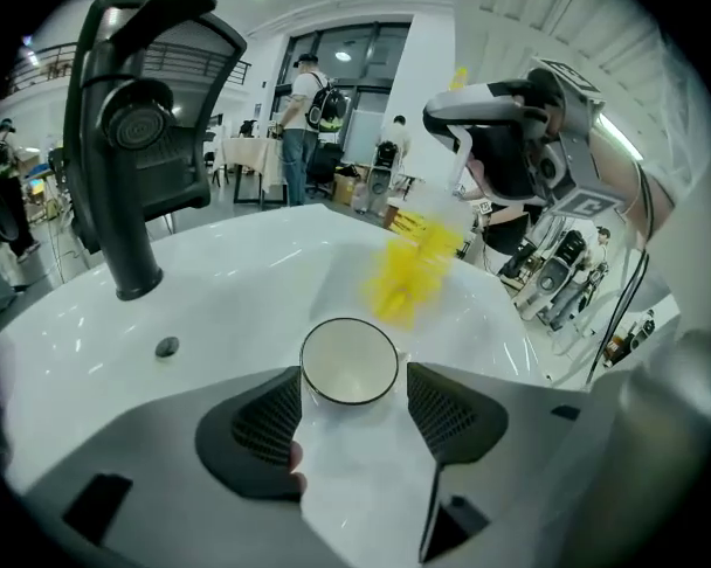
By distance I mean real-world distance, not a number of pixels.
* **distance the point at <443, 152> to the point at <222, 179>:** 3.93 meters
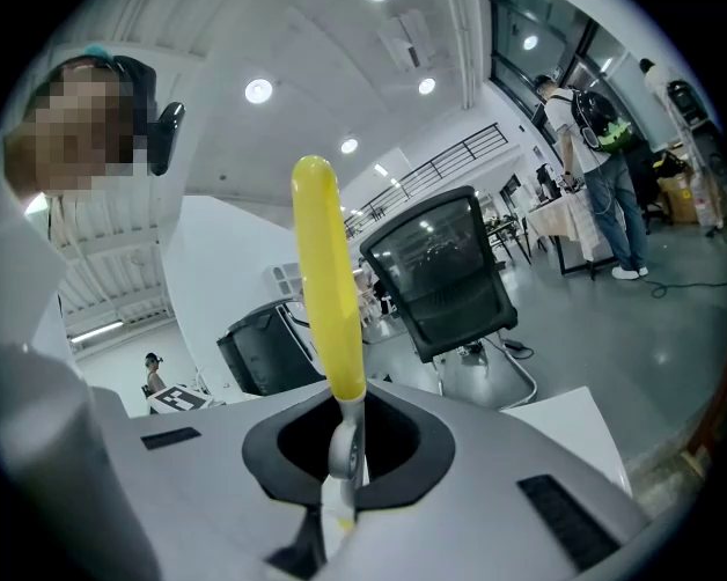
* **distance the point at <240, 185> to the point at <391, 351>:** 5.80 meters
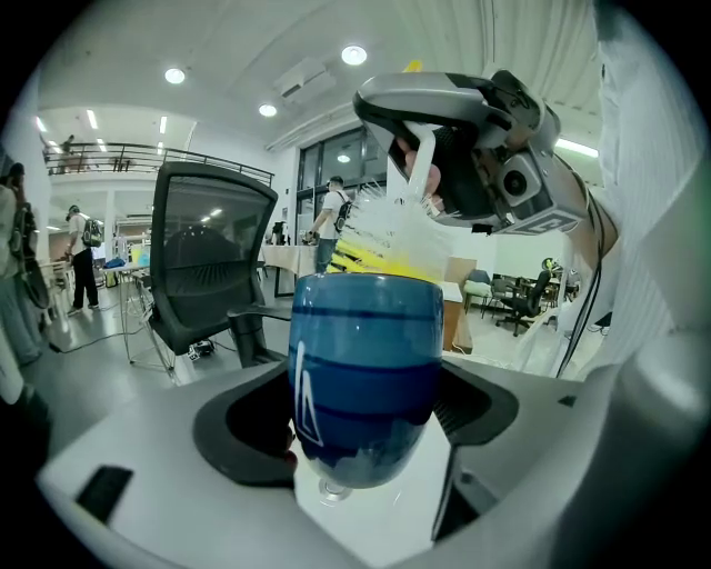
* **distance the cup located at <364, 373> to the point at <223, 307>:** 0.73 meters
